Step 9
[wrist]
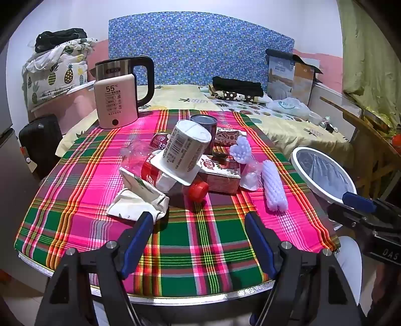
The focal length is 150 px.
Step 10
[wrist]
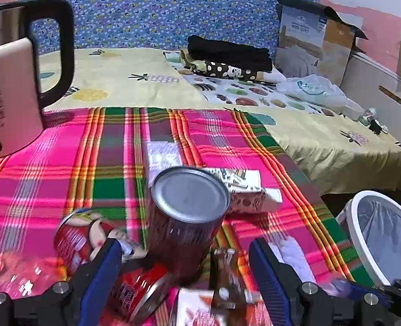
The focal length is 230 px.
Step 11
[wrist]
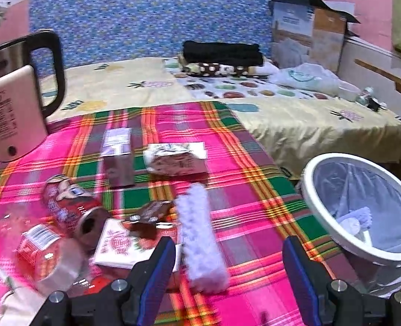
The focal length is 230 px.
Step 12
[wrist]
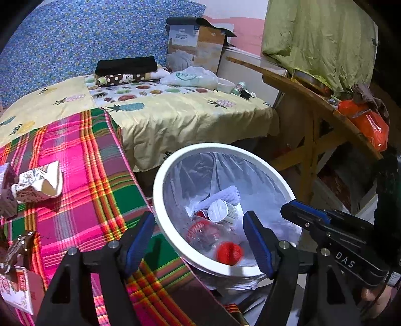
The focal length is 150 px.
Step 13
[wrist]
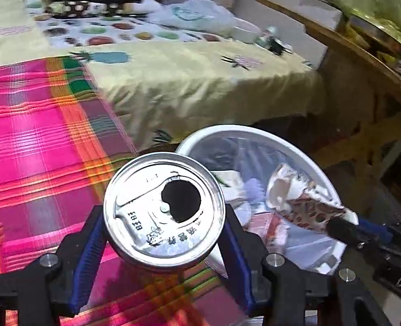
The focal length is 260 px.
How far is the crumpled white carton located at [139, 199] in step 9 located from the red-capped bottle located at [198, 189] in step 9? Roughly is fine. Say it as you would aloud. eight centimetres
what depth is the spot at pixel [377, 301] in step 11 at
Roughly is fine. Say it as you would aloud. five centimetres
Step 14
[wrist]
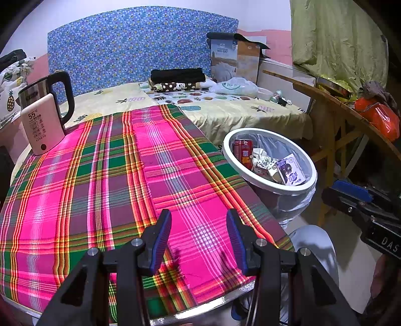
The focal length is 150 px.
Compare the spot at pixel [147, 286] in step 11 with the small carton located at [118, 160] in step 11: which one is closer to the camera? the spot at pixel [147, 286] in step 11
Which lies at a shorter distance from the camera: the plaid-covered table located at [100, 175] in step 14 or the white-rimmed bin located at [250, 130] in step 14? the plaid-covered table
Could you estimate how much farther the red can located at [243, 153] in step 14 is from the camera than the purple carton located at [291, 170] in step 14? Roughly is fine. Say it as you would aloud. seven centimetres
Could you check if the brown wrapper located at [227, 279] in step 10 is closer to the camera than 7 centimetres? no
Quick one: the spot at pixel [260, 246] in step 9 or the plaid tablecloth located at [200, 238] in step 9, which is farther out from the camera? the plaid tablecloth located at [200, 238] in step 9
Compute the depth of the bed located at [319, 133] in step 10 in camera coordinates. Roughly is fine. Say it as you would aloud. seventy-two centimetres
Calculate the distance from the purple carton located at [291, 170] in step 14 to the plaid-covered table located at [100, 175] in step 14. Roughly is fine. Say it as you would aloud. thirty-eight centimetres
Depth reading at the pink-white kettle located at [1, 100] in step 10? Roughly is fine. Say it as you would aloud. twenty-one centimetres
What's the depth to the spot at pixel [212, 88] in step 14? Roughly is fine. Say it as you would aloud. one hundred seven centimetres
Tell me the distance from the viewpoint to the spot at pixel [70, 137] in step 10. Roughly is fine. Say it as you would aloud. thirty-one centimetres
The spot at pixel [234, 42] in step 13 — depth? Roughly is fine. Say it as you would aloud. one hundred three centimetres
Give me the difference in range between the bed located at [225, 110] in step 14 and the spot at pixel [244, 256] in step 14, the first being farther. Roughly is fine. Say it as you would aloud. sixty-eight centimetres
